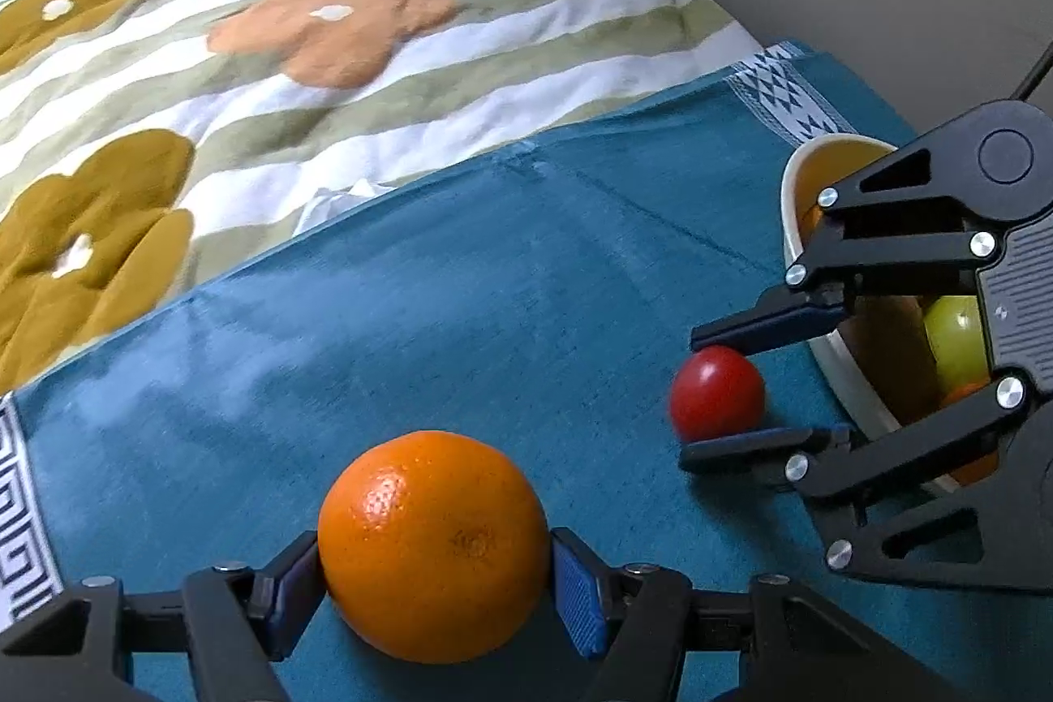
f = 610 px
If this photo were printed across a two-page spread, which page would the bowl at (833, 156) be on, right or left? right
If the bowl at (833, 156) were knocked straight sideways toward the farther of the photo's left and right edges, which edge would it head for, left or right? left
